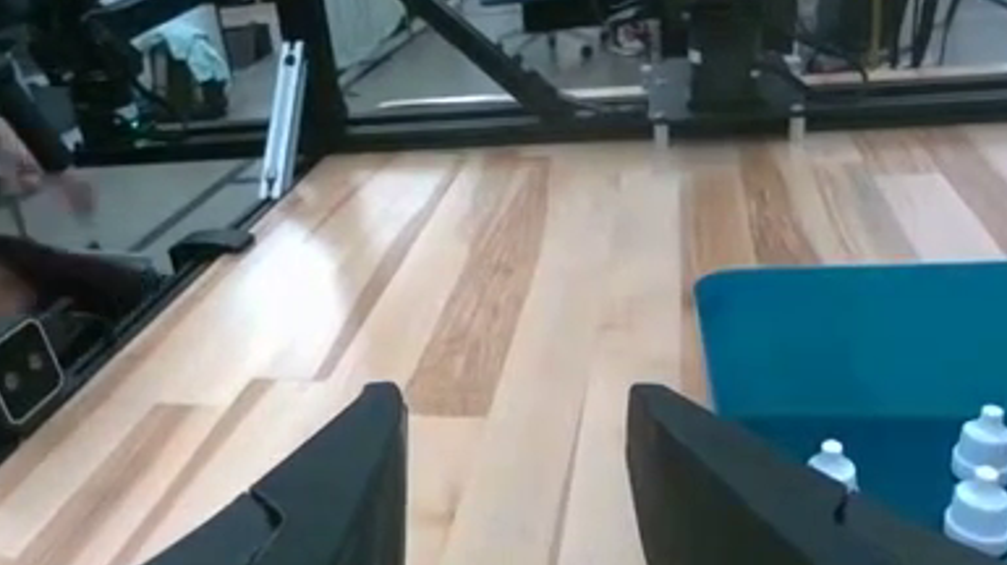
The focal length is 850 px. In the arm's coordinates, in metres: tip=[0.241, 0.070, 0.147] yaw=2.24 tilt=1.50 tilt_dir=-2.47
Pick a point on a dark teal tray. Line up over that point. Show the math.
Dark teal tray: pixel (861, 354)
Spot straight below the gripper: below the image
Gap right in the image ≈ 0.157 m
Gap up in the image ≈ 0.213 m
Image right, in the arm's axes = (cos(yaw), sin(yaw)) = (cos(2.24), sin(2.24)) = (-0.620, 0.784)
Image up, in the arm's axes = (-sin(yaw), cos(yaw)) = (-0.784, -0.620)
Move = gap right × image right + gap up × image up = 0.157 × (-0.620, 0.784) + 0.213 × (-0.784, -0.620) = (-0.264, -0.009) m
Target = tip + move = (0.241, 0.070) + (-0.264, -0.009) = (-0.023, 0.061) m
Distance to move = √((-0.264)² + (-0.009)²) = 0.264 m
Lined up before the move (within 0.02 m)? 0.264 ≥ 0.02, so no
